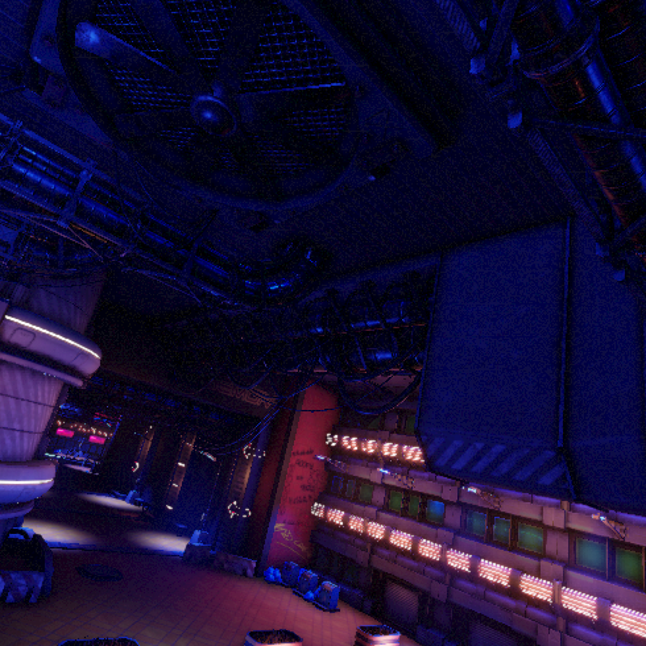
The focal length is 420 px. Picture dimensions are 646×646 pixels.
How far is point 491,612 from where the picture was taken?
19.9m

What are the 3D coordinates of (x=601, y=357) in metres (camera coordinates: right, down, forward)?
(4.27, 0.54, 6.87)

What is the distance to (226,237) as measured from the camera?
41.6 feet

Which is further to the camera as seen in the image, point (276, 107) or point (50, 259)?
point (50, 259)

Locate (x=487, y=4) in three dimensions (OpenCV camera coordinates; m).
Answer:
(1.08, -2.11, 2.89)

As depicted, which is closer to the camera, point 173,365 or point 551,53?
point 551,53

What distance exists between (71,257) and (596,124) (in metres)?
12.6

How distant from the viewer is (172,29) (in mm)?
5374

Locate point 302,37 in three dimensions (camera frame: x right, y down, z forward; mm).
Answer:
(-297, -3811, 5632)

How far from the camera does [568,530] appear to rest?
1953 centimetres

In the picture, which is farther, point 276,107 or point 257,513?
point 257,513

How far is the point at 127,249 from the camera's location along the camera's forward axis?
8.24 m

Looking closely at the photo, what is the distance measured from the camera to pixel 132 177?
1058 centimetres

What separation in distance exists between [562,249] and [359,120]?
5.26 metres

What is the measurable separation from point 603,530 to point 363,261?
15872 millimetres

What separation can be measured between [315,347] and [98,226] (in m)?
9.06

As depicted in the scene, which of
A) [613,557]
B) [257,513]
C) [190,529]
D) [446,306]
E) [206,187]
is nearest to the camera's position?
[206,187]

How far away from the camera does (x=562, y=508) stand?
64.5ft

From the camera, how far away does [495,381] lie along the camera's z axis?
8.69m

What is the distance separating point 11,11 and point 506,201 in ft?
31.3

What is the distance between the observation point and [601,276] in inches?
289

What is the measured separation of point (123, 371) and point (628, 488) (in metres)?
22.5

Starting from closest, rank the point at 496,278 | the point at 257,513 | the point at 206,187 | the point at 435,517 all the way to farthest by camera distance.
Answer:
1. the point at 206,187
2. the point at 496,278
3. the point at 435,517
4. the point at 257,513
